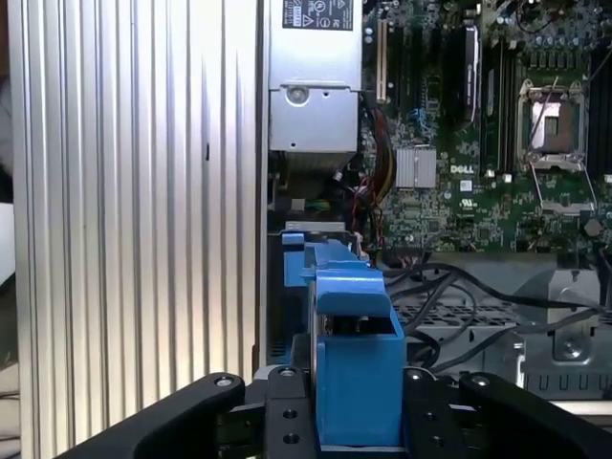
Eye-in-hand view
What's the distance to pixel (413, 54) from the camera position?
Roughly 411 millimeters
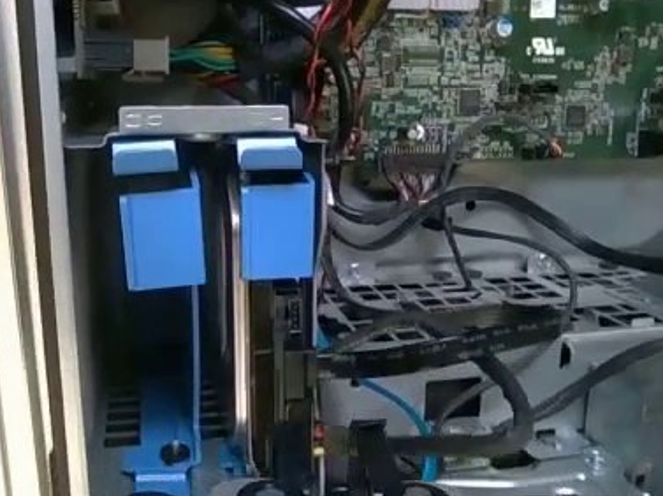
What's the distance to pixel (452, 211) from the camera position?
Roughly 369 millimeters
